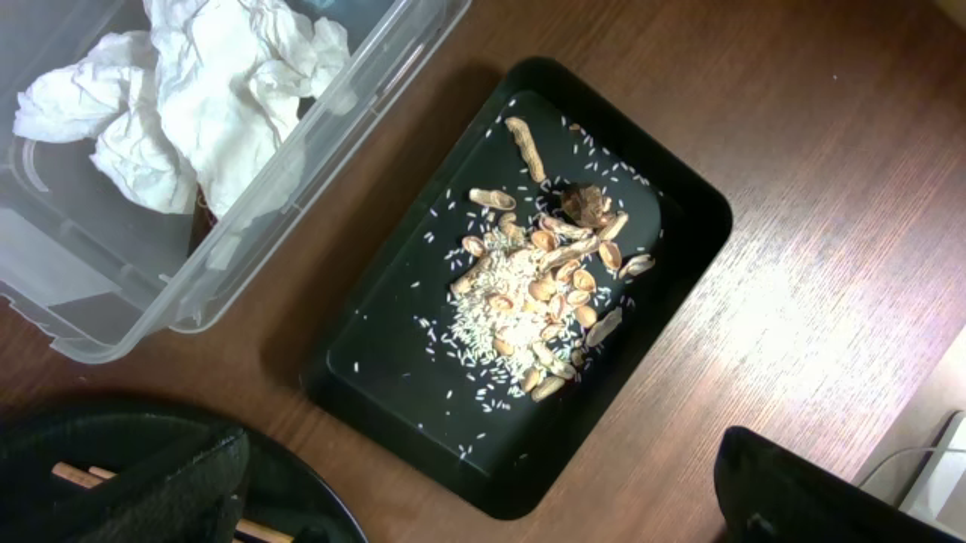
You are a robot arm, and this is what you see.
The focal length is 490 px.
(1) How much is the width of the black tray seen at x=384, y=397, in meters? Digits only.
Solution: 0.196
